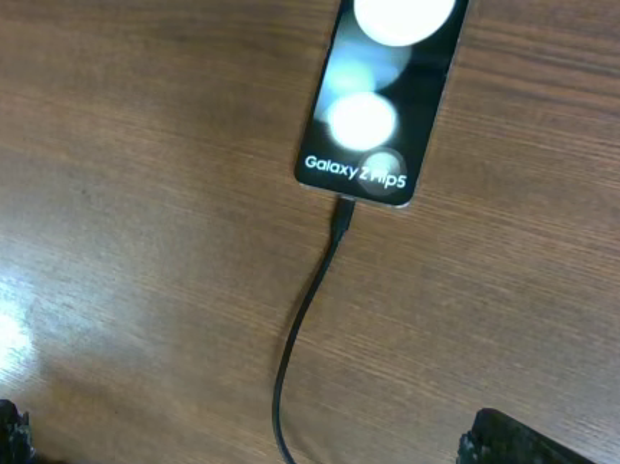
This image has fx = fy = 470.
Distance the end effector must still advance to draw level with the phone @ (394, 35)? -> 227 mm
which way to nudge the arm for the phone @ (394, 35), left or right -> right
In the gripper's own coordinates, how far up or down is the phone @ (394, 35) from its approach axis? -> up: 77 mm
